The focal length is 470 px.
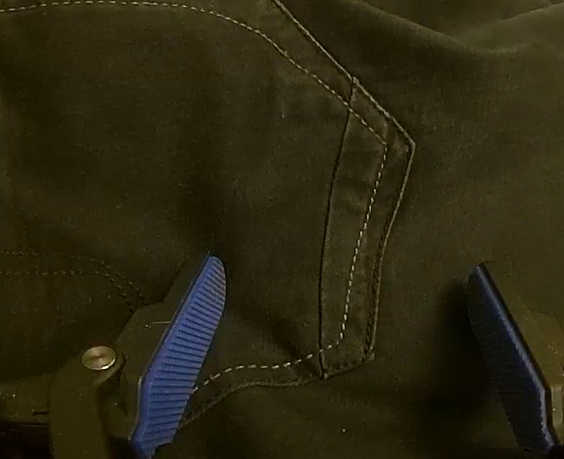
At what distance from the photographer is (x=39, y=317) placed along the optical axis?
99 mm

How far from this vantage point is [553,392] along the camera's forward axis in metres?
0.067

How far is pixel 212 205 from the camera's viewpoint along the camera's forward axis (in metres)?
0.122

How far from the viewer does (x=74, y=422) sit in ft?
0.211

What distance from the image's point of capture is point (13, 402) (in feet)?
0.237

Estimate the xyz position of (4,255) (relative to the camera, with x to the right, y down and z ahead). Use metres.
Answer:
(-0.066, 0.009, 0.098)

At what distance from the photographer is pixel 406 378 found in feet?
0.402

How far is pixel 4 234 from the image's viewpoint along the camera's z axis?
0.324 feet

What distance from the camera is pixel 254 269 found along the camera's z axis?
0.122m

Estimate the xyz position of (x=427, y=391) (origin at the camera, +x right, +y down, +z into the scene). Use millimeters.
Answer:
(39, 47, 122)

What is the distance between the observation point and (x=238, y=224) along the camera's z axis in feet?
0.402

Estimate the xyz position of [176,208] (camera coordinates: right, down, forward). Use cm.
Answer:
(-2.7, -0.5, 12.0)

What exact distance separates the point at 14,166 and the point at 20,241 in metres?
0.020
